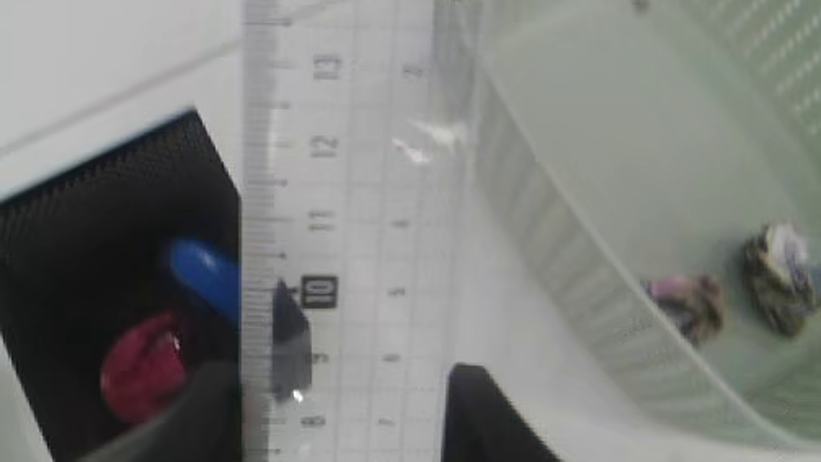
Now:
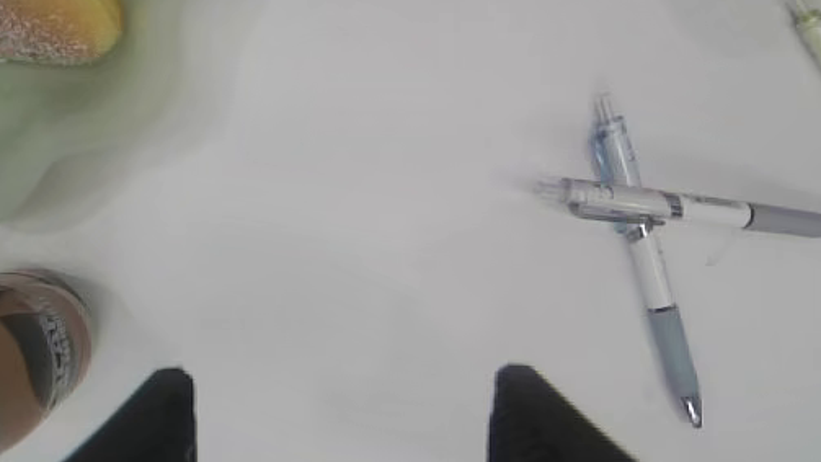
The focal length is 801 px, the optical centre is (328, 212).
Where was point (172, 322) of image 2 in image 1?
out of view
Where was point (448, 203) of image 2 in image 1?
out of view
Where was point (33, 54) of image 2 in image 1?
out of view
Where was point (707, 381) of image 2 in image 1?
out of view
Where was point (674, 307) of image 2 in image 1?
out of view
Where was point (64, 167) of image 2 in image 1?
out of view
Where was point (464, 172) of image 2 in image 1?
out of view
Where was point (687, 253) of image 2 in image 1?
out of view
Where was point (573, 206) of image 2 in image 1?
out of view
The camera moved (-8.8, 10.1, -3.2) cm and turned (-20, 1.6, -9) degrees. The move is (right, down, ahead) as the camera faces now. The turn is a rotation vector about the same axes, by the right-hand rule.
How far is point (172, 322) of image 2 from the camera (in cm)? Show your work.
Match in image 1: out of view, so can't triangulate
Depth by eye ≈ 33.8 cm
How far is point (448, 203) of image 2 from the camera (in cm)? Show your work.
Match in image 1: out of view, so can't triangulate
Depth by eye ≈ 34.6 cm
